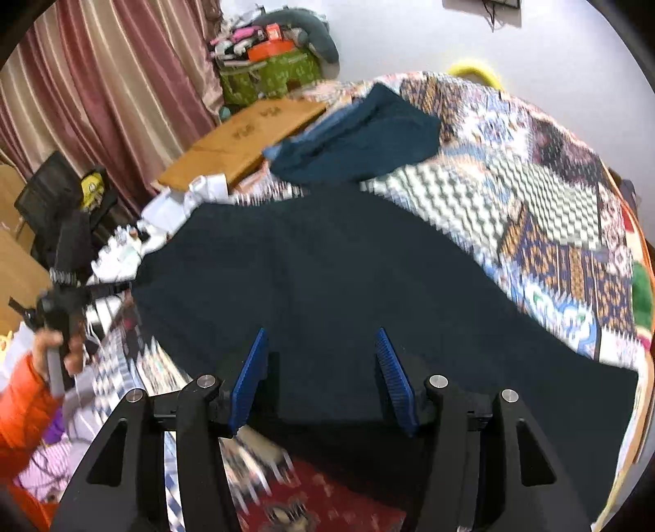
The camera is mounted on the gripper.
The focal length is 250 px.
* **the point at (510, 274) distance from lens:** 0.237 m
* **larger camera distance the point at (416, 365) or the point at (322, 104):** The point at (322, 104)
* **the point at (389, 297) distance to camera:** 0.179 m
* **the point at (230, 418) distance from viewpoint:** 0.061 m
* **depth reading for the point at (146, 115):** 1.024 m
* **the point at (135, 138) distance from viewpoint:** 1.043 m
